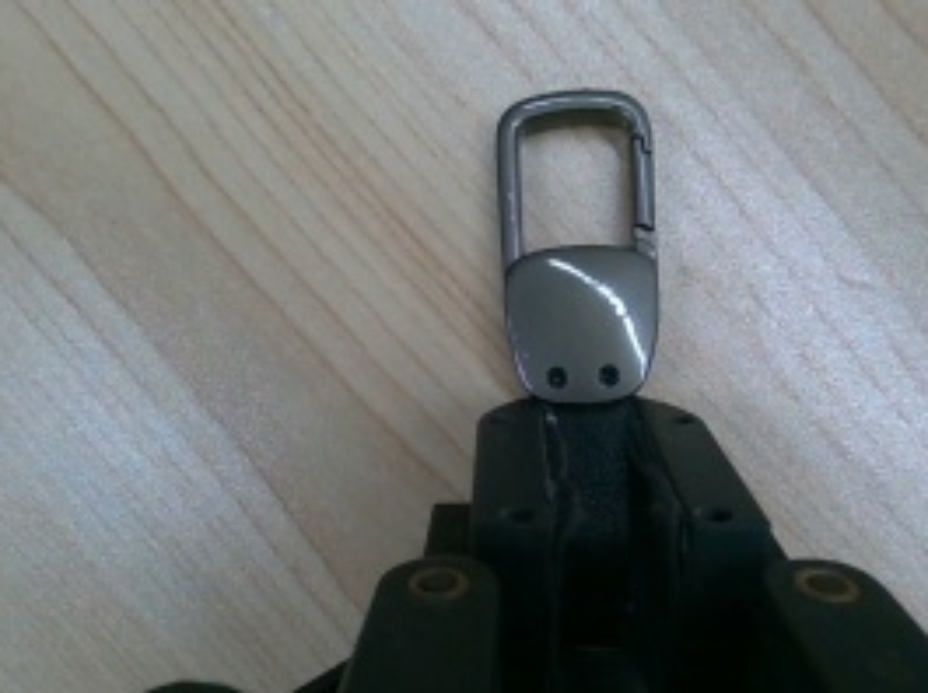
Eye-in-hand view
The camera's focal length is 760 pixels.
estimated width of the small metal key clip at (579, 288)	2 centimeters.
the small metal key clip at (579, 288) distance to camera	9 centimeters.
